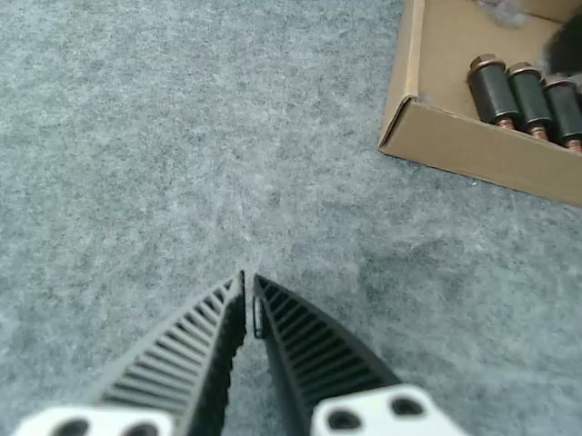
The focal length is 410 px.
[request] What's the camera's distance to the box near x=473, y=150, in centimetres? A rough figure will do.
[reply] 22 cm
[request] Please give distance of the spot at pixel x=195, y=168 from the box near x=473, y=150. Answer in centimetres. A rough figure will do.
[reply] 15 cm
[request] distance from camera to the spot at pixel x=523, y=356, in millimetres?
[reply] 197 mm
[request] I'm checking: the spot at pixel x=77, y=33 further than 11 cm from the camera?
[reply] yes
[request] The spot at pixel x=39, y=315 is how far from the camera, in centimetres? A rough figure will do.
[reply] 18 cm
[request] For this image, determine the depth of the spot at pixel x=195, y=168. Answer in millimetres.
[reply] 223 mm
